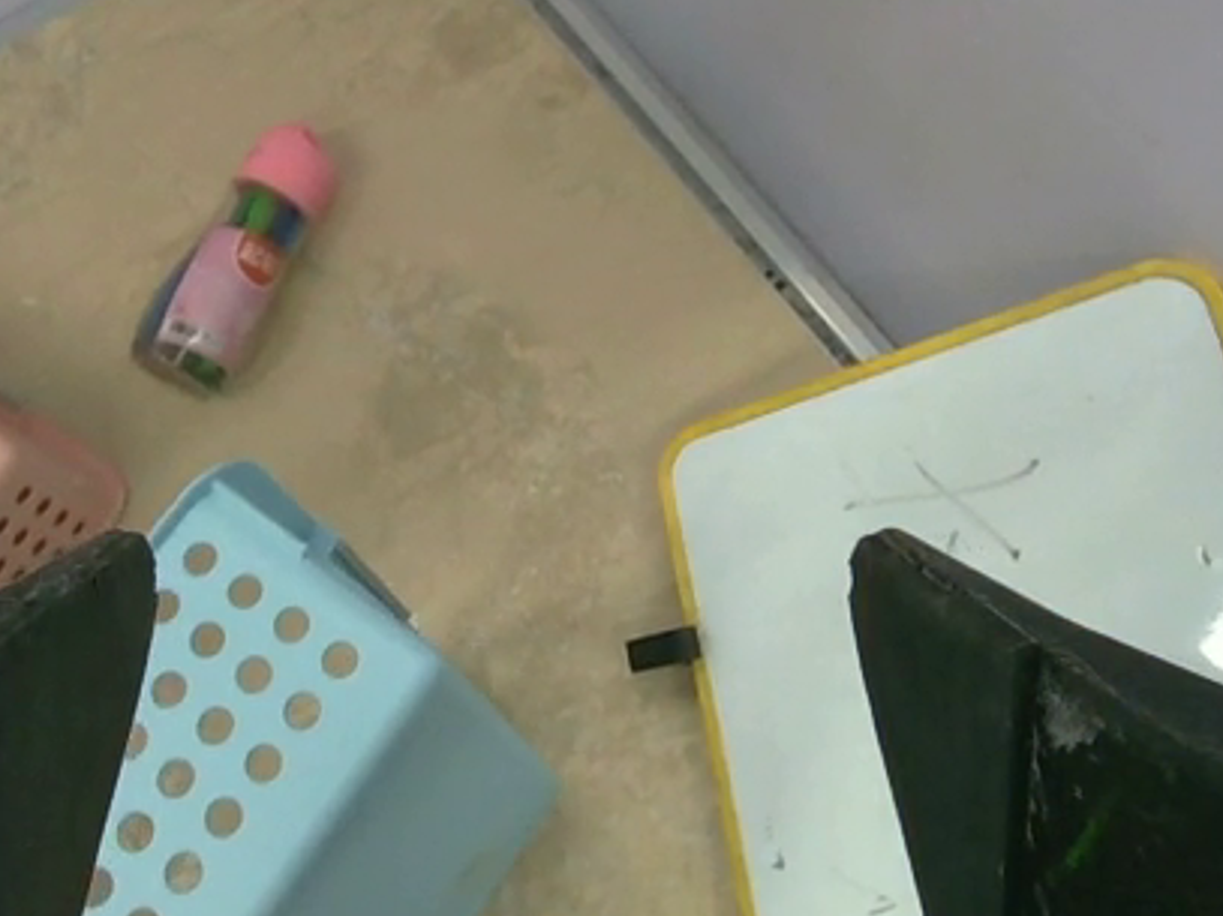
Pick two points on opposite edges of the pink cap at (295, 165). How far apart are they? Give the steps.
Actual size ≈ 4.0 cm
Edge pixels: (256, 144), (336, 188)
Size in pixels = sqrt((336 - 256)^2 + (188 - 144)^2) = 91 px
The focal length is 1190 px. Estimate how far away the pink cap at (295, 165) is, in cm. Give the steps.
Depth = focal length * actual size / size in pixels = 1190 * 4.0 / 91 = 52.3 cm
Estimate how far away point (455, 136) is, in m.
0.578
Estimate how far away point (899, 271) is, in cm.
52.7
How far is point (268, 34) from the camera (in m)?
0.606
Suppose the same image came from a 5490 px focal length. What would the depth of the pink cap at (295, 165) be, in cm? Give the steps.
Depth = focal length * actual size / size in pixels = 5490 * 4.0 / 91 = 241.3 cm
